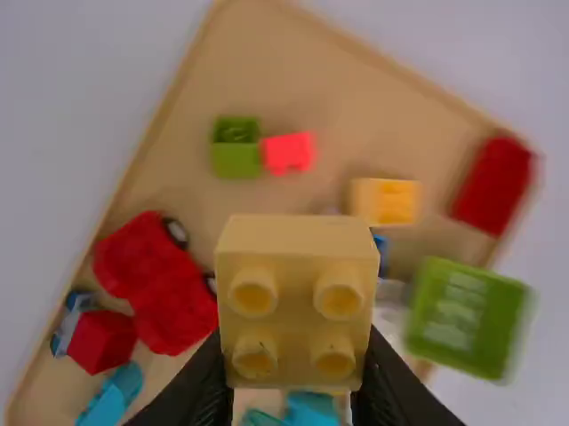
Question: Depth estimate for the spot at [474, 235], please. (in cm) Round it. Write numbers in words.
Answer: Twenty-six centimetres

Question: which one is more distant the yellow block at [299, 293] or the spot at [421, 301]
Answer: The spot at [421, 301]

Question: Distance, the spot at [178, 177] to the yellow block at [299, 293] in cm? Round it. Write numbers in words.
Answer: Twenty-one centimetres

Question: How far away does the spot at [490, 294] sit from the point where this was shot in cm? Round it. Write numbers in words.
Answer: Twenty-three centimetres

